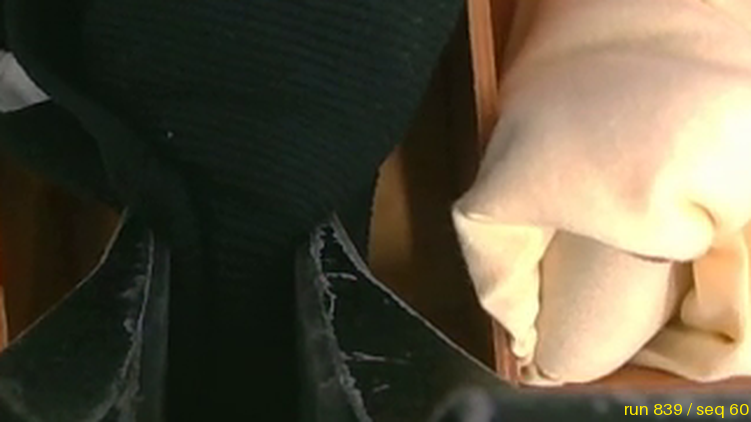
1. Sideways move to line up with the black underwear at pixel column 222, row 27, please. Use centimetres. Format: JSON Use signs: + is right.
{"right_cm": -0.2}
